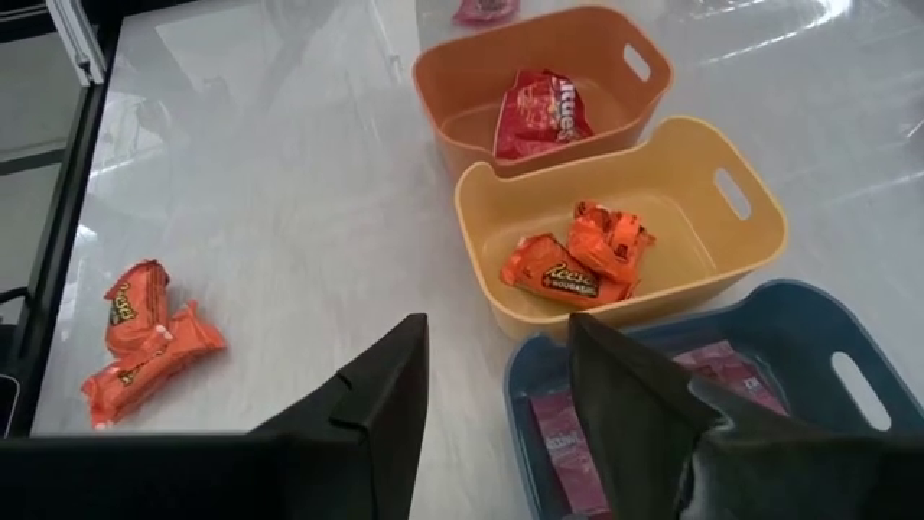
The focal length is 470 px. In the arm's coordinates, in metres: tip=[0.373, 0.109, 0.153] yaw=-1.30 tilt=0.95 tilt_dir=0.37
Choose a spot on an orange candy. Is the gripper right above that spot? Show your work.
Orange candy: pixel (136, 295)
Where the gripper would land: (518, 434)
Offset right in the picture ≈ -0.217 m
Offset up in the picture ≈ 0.088 m
Picture right, in the arm's axes = (cos(yaw), sin(yaw)) = (cos(-1.30), sin(-1.30)) = (0.267, -0.964)
Picture up, in the arm's axes = (-sin(yaw), cos(yaw)) = (0.964, 0.267)
Move = offset right * picture right + offset up * picture up = -0.217 * (0.267, -0.964) + 0.088 * (0.964, 0.267) = (0.027, 0.233) m
New position = tip + move = (0.373, 0.109) + (0.027, 0.233) = (0.400, 0.342) m
Distance to move = sqrt(0.027^2 + 0.233^2) = 0.235 m
Lined up (within 0.02 m)? 0.235 >= 0.02, so no
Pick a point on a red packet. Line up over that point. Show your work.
Red packet: pixel (553, 406)
Where the gripper would land: (518, 434)
Offset right in the picture ≈ 0.018 m
Offset up in the picture ≈ 0.025 m
Picture right, in the arm's axes = (cos(yaw), sin(yaw)) = (cos(-1.30), sin(-1.30)) = (0.267, -0.964)
Picture up, in the arm's axes = (-sin(yaw), cos(yaw)) = (0.964, 0.267)
Move = offset right * picture right + offset up * picture up = 0.018 * (0.267, -0.964) + 0.025 * (0.964, 0.267) = (0.029, -0.011) m
New position = tip + move = (0.373, 0.109) + (0.029, -0.011) = (0.402, 0.098) m
Distance to move = sqrt(0.029^2 + (-0.011)^2) = 0.031 m
Lined up before moving (within 0.02 m)? 0.031 >= 0.02, so no
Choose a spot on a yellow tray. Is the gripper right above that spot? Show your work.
Yellow tray: pixel (682, 179)
Where the gripper would land: (518, 434)
Offset right in the picture ≈ 0.110 m
Offset up in the picture ≈ 0.154 m
Picture right, in the arm's axes = (cos(yaw), sin(yaw)) = (cos(-1.30), sin(-1.30)) = (0.267, -0.964)
Picture up, in the arm's axes = (-sin(yaw), cos(yaw)) = (0.964, 0.267)
Move = offset right * picture right + offset up * picture up = 0.110 * (0.267, -0.964) + 0.154 * (0.964, 0.267) = (0.178, -0.065) m
New position = tip + move = (0.373, 0.109) + (0.178, -0.065) = (0.551, 0.044) m
Distance to move = sqrt(0.178^2 + (-0.065)^2) = 0.189 m
Lined up (within 0.02 m)? 0.189 >= 0.02, so no
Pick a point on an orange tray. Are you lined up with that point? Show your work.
Orange tray: pixel (582, 42)
Where the gripper would land: (518, 434)
Offset right in the picture ≈ 0.066 m
Offset up in the picture ≈ 0.279 m
Picture right, in the arm's axes = (cos(yaw), sin(yaw)) = (cos(-1.30), sin(-1.30)) = (0.267, -0.964)
Picture up, in the arm's axes = (-sin(yaw), cos(yaw)) = (0.964, 0.267)
Move = offset right * picture right + offset up * picture up = 0.066 * (0.267, -0.964) + 0.279 * (0.964, 0.267) = (0.287, 0.011) m
New position = tip + move = (0.373, 0.109) + (0.287, 0.011) = (0.660, 0.120) m
Distance to move = sqrt(0.287^2 + 0.011^2) = 0.287 m
Lined up (within 0.02 m)? 0.287 >= 0.02, so no
